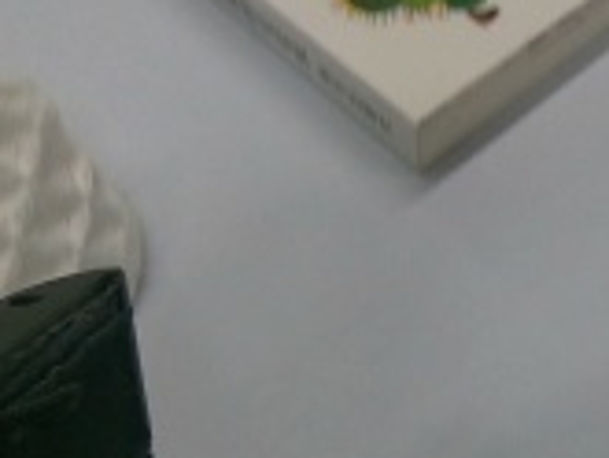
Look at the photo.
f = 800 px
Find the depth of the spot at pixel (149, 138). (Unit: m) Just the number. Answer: 0.195
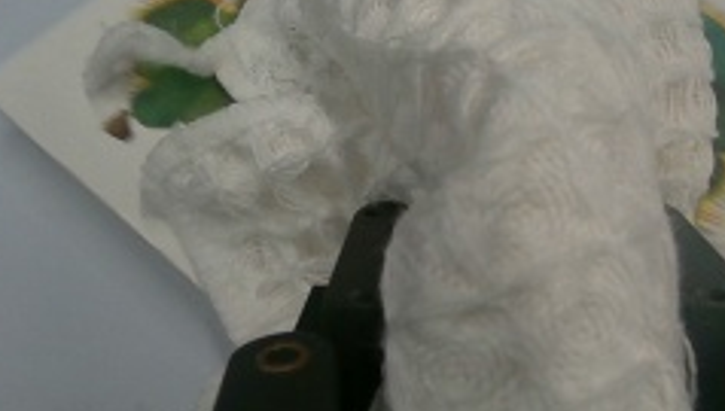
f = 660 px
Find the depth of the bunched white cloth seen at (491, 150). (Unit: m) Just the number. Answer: 0.069
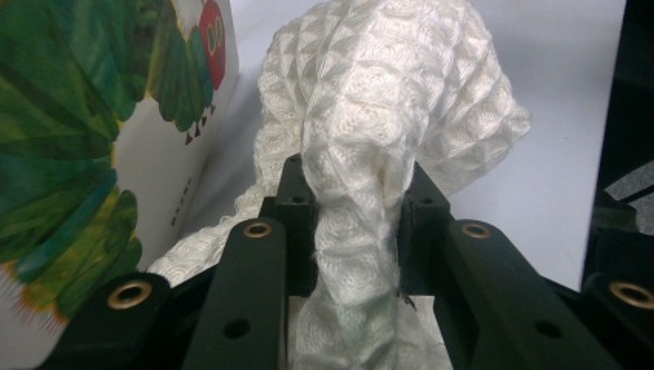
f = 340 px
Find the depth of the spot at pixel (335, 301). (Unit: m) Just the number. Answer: 0.083
